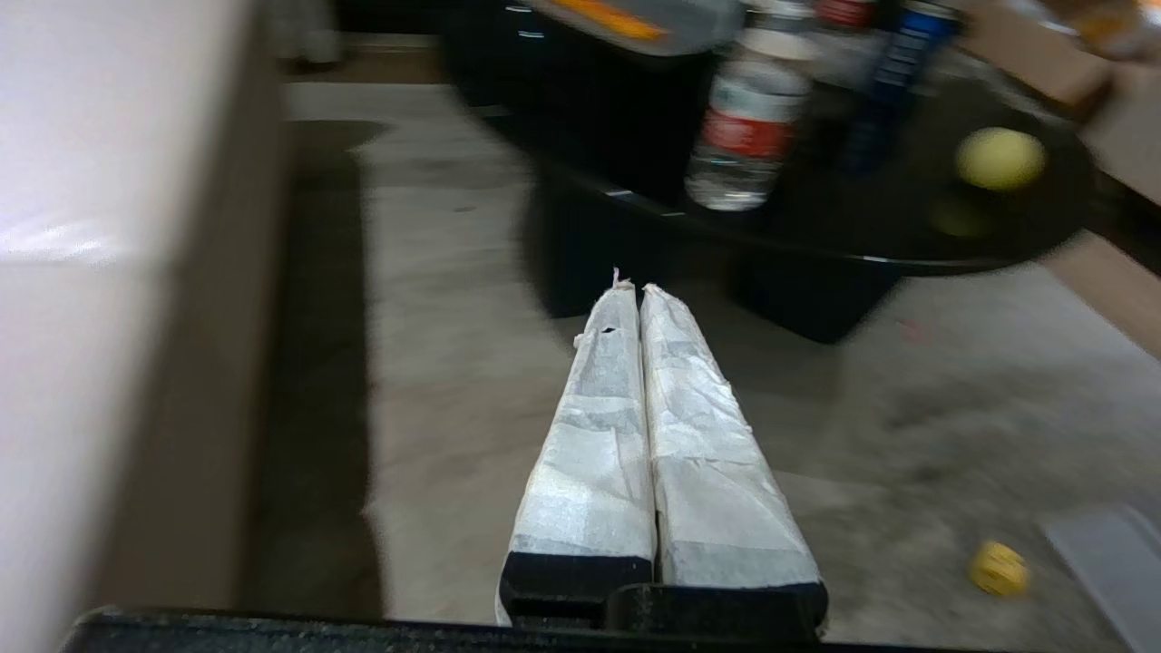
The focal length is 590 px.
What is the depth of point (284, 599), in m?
0.664
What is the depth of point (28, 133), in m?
0.502
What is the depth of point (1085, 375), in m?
1.121
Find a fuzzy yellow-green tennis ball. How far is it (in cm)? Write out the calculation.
Pixel: (1001, 152)
Edge pixels: (1001, 128), (1001, 190)
Span in pixels = 190 - 128 = 62 px
True span ≈ 6.8 cm
Depth = focal length · true span / span in pixels = 590 · 6.8 / 62 = 64.7 cm
